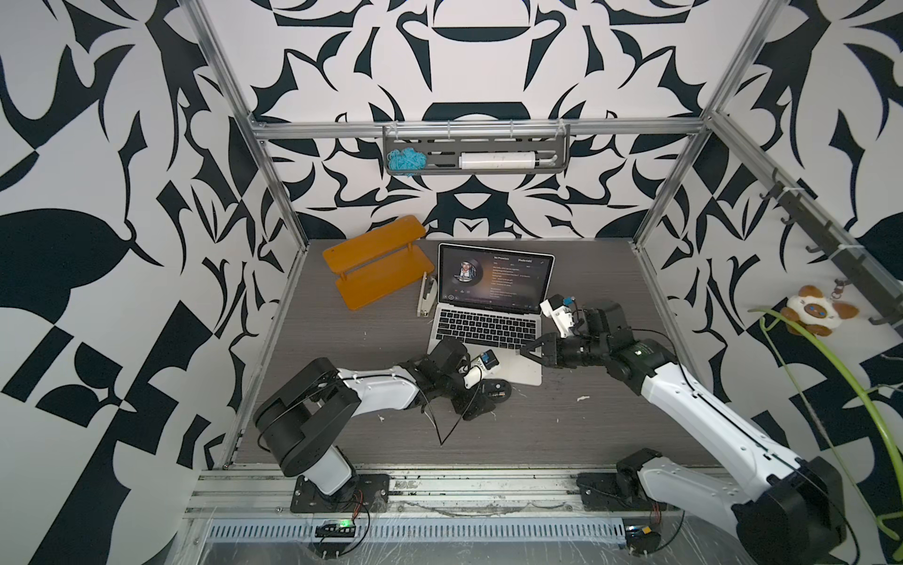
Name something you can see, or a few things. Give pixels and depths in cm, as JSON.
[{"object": "green hose", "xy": [775, 314], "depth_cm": 68.6}, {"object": "plush cat toy", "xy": [814, 310], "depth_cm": 61.2}, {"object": "white paper roll", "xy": [516, 162], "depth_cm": 91.5}, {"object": "teal cloth ball", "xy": [409, 161], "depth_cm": 92.1}, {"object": "grey stapler", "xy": [429, 286], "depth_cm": 107.6}]
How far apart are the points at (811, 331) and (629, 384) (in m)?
0.35
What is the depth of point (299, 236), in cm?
120.9
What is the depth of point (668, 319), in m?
1.08
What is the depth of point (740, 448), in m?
0.44
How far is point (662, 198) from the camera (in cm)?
110.4
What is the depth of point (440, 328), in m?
0.99
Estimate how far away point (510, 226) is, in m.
1.22
